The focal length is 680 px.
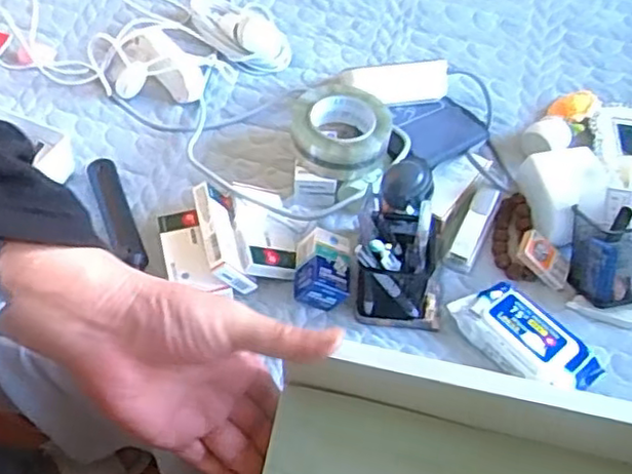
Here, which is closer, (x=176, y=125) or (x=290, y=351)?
(x=290, y=351)

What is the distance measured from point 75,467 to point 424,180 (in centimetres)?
70.5

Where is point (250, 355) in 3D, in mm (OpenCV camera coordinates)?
(-39, 72, 407)

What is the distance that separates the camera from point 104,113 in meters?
0.926

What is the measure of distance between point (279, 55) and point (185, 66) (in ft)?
0.435

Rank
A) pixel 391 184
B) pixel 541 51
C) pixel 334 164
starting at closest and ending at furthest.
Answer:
pixel 391 184 < pixel 334 164 < pixel 541 51

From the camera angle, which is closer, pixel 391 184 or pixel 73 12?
pixel 391 184

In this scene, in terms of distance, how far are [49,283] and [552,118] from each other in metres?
0.730

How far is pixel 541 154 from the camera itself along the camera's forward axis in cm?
81.0

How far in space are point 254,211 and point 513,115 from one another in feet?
1.301

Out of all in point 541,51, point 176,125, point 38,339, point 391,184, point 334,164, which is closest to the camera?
point 38,339

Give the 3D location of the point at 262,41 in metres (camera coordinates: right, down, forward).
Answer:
(-0.076, -0.276, 0.957)

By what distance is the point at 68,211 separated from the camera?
34.2 centimetres

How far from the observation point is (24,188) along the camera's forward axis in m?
0.326

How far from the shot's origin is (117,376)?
1.151 ft

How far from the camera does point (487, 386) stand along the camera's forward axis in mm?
360

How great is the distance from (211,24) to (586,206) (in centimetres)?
58.2

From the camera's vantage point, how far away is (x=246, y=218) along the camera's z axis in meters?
0.790

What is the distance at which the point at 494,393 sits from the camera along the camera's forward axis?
36.0cm

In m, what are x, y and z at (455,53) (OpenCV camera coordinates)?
(0.206, -0.271, 1.003)

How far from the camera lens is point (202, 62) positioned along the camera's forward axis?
948mm

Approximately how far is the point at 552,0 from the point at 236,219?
64.1 cm

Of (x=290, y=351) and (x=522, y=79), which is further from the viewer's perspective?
(x=522, y=79)
